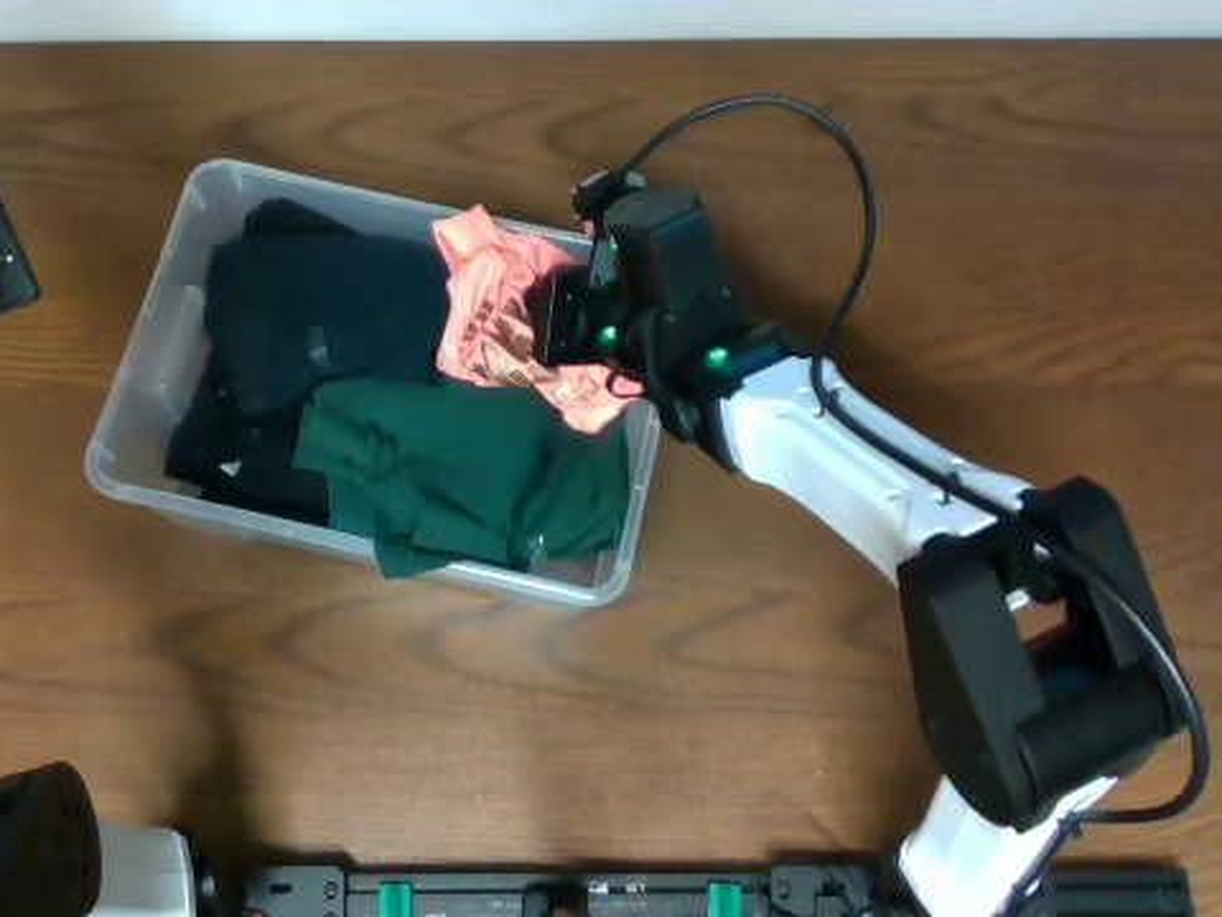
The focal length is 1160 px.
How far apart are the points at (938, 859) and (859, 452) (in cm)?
24.7
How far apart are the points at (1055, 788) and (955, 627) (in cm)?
8.3
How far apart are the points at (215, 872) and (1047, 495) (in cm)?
52.6
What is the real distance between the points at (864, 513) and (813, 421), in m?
0.063
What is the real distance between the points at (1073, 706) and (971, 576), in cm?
7.2
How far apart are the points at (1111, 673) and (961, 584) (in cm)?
8.1
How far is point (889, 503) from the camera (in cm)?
51.8
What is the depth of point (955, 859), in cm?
61.0
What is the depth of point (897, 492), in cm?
52.1
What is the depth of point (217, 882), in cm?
72.2
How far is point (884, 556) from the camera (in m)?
0.533
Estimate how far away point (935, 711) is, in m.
0.502
